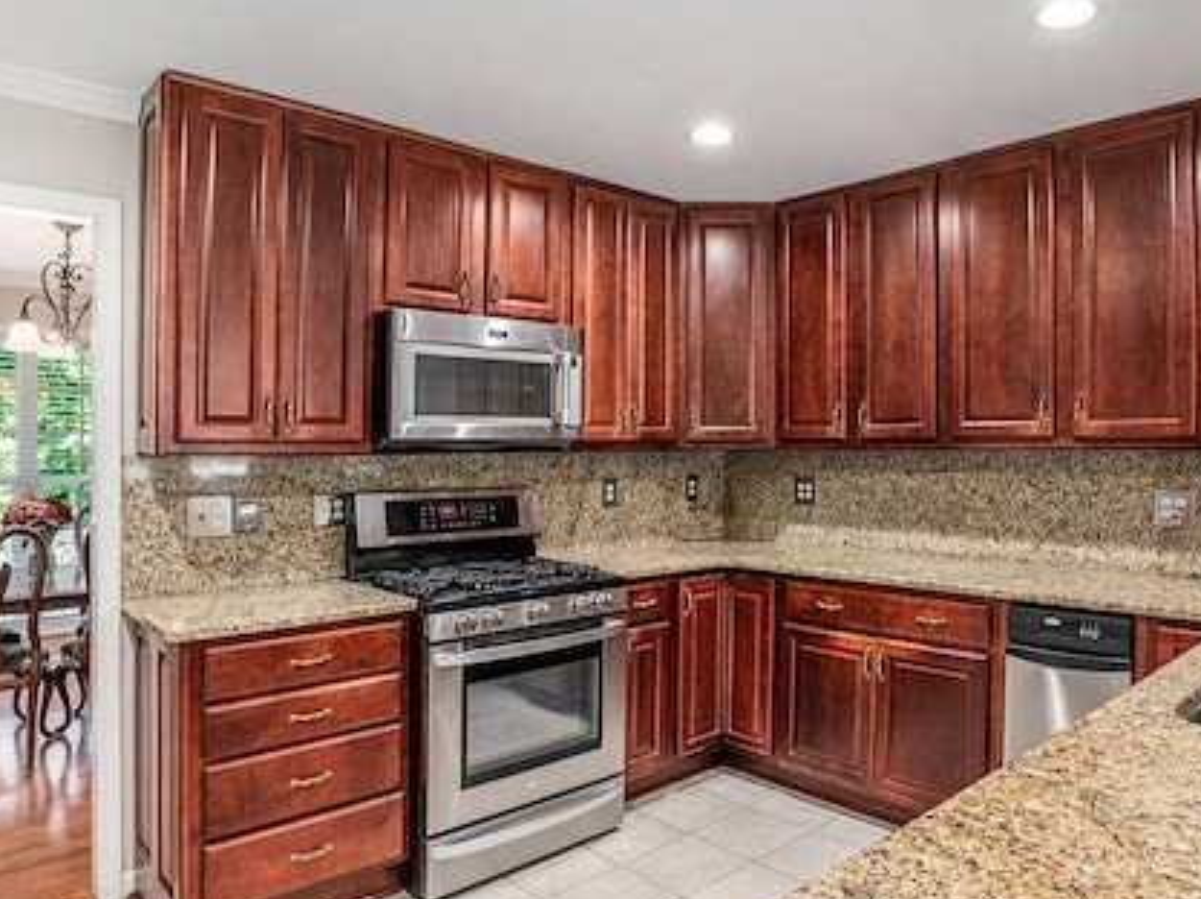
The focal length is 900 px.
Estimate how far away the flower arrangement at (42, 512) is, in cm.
455.3
